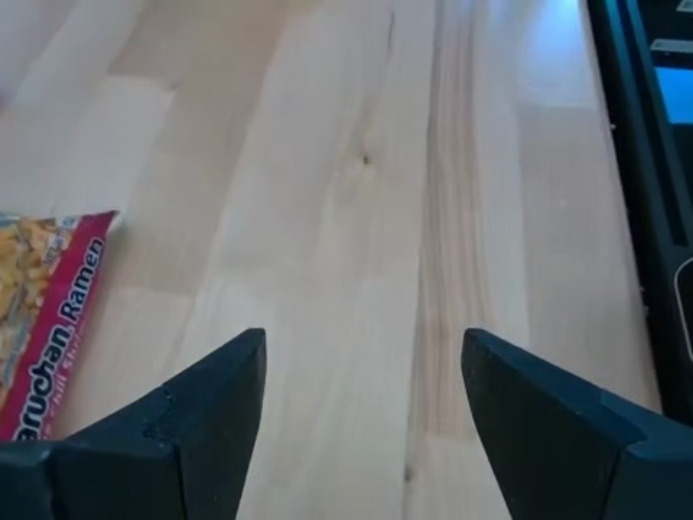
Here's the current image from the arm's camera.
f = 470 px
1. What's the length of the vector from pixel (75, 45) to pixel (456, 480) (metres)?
Straight line: 0.317 m.
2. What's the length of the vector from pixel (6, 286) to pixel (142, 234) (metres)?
Straight line: 0.070 m.
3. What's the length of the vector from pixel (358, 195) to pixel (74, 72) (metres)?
Straight line: 0.189 m.
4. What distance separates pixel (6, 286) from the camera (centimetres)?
Its depth is about 15.9 cm.
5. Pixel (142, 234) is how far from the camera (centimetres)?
That's 22.2 cm.
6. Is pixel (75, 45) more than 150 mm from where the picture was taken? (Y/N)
Y.
